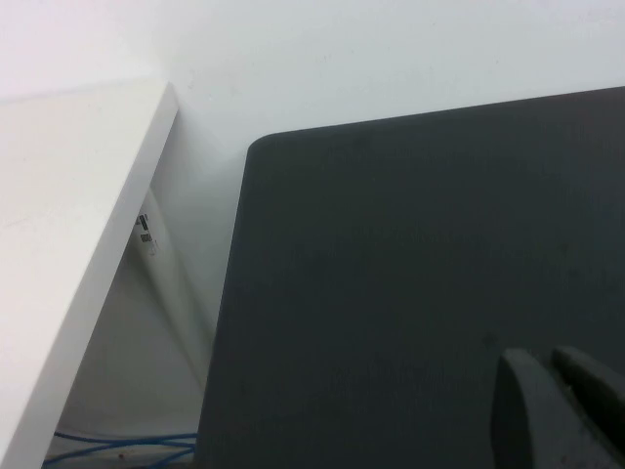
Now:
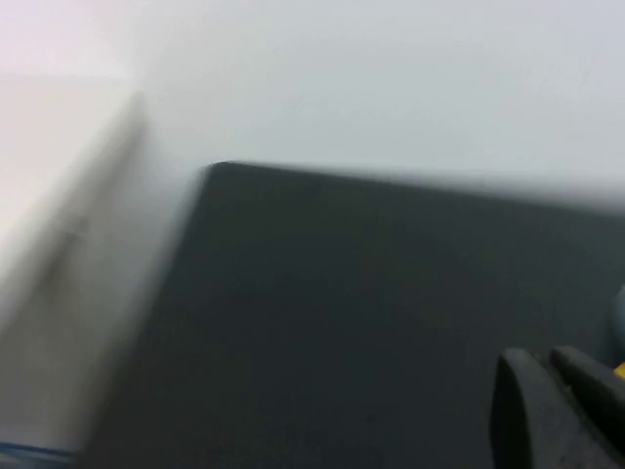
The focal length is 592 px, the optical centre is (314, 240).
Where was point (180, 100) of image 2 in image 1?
[208, 82]
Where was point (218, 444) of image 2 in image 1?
[308, 409]
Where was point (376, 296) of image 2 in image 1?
[439, 238]
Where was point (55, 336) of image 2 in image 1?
[145, 331]
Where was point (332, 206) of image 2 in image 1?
[379, 156]
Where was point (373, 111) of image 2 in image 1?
[402, 49]
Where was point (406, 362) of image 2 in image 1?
[481, 299]
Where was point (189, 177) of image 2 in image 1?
[234, 156]
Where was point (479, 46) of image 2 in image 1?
out of view
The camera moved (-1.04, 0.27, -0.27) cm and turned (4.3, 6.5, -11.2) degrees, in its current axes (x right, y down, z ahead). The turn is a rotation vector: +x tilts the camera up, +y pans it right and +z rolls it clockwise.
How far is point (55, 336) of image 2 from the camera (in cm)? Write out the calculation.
In image 1: (145, 331)
Lens distortion: small
With the camera's turn undone = (145, 331) rotated by (-4.3, -6.5, 11.2) degrees = (47, 338)
Disparity in x = 47 - 55 = -8 px, too small to triangulate
Depth by eye ~ 72.5 cm
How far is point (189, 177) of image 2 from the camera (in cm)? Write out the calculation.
In image 1: (234, 156)
Lens distortion: small
With the camera's turn undone = (234, 156) rotated by (-4.3, -6.5, 11.2) degrees = (180, 179)
Disparity in x = 180 - 189 = -9 px, too small to triangulate
Depth by eye ~ 62.7 cm
